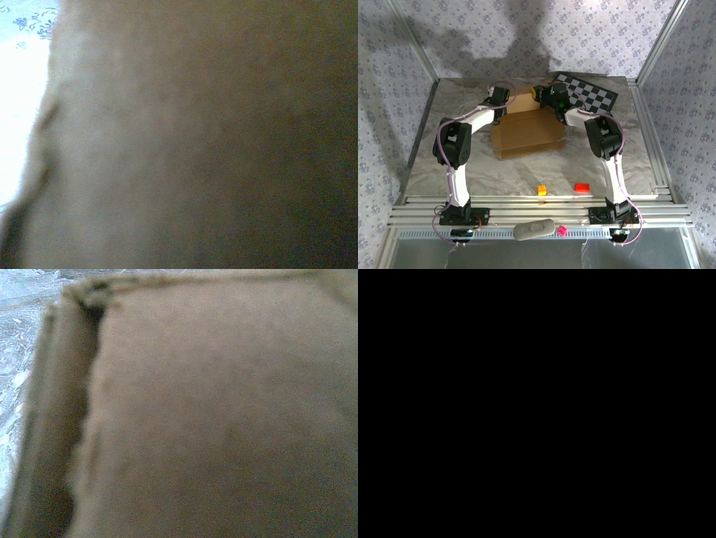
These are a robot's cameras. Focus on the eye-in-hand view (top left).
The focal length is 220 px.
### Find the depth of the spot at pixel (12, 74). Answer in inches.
I'd estimate 11.0 inches.

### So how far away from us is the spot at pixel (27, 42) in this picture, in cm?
That's 24.7 centimetres.

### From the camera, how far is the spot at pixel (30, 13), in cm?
About 22.1 centimetres from the camera.

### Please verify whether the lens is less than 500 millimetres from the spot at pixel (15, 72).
yes

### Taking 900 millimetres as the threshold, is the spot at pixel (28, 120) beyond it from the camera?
no

